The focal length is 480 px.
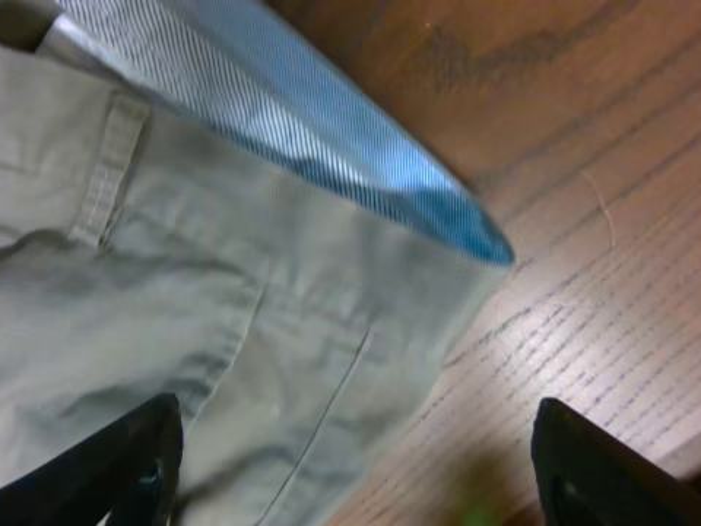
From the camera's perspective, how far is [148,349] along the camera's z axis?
0.190 metres

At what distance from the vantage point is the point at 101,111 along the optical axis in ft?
0.537

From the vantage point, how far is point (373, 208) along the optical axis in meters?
0.166

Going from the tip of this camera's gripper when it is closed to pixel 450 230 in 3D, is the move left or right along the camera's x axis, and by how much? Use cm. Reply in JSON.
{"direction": "right", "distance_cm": 3.4}

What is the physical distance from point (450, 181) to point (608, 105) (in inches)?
2.14

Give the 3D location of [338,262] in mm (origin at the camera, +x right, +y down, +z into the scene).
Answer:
(-4, 0, 173)

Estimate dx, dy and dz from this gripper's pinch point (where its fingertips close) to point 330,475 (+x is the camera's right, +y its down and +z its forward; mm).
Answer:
(-10, 56, 106)

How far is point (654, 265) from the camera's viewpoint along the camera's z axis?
163 millimetres

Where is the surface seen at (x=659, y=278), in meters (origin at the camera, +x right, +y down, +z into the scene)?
(0.109, 0.005, 0.164)

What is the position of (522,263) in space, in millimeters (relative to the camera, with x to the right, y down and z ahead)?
(61, 0, 166)

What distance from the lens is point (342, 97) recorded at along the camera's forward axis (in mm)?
151

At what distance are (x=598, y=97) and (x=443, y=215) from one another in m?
0.061

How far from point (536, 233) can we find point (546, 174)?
0.020m

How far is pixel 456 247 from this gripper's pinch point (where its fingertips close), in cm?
9.0

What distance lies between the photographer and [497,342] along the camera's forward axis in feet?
0.581

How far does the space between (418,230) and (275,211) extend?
5.1cm

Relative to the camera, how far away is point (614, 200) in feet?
0.515

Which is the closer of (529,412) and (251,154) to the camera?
(251,154)

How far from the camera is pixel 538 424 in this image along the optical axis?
0.309ft

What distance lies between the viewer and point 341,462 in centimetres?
19.8

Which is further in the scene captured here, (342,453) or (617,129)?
(342,453)

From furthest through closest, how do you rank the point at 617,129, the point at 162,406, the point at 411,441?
the point at 411,441
the point at 617,129
the point at 162,406

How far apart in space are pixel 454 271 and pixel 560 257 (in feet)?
0.121

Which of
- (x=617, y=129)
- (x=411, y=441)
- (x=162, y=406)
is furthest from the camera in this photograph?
(x=411, y=441)

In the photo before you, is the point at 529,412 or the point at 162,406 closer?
the point at 162,406

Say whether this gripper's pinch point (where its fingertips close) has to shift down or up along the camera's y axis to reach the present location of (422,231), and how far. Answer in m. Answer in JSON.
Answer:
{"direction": "up", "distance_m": 0.046}

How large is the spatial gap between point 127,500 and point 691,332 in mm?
186
